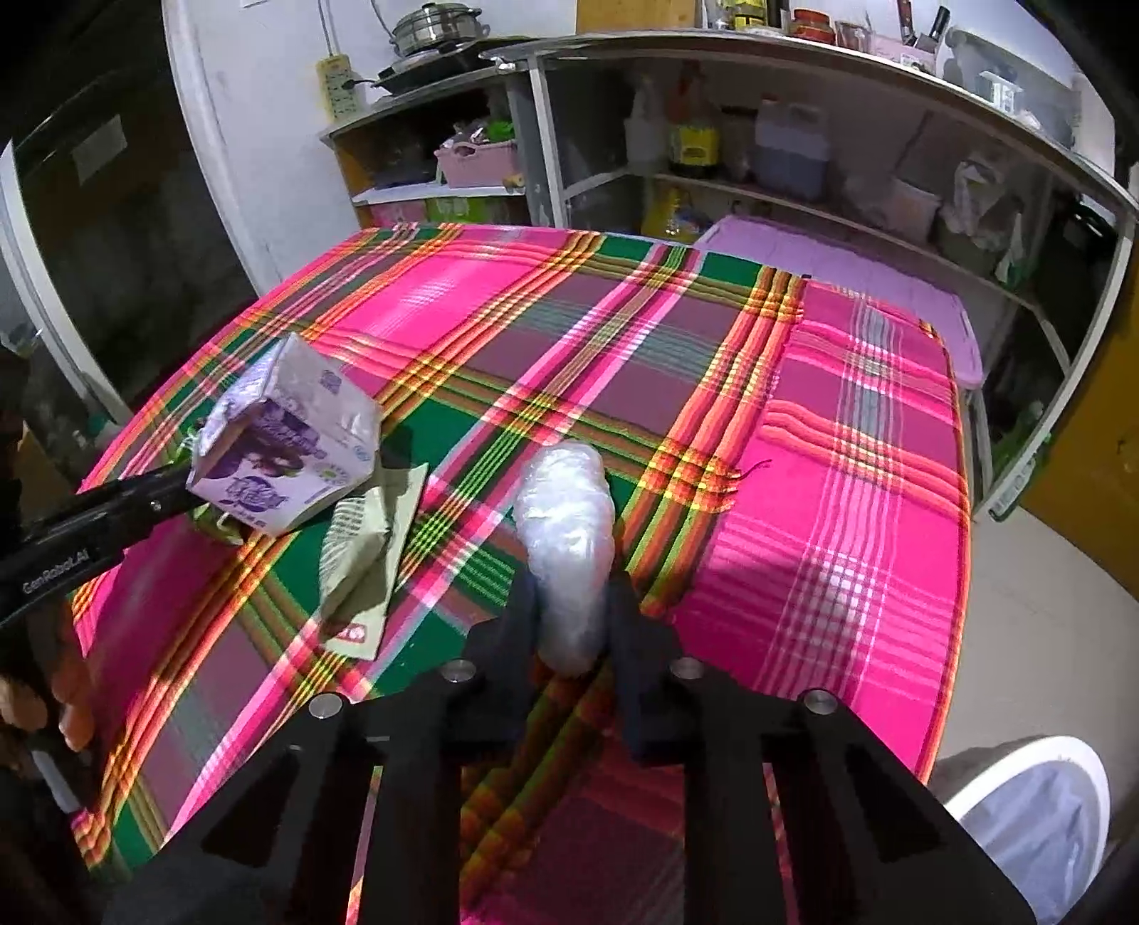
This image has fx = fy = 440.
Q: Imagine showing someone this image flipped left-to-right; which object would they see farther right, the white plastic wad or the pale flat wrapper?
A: the pale flat wrapper
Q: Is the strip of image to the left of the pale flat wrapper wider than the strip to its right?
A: no
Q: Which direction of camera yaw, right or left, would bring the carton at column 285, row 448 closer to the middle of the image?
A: left
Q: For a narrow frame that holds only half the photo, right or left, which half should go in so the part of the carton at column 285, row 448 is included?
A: left
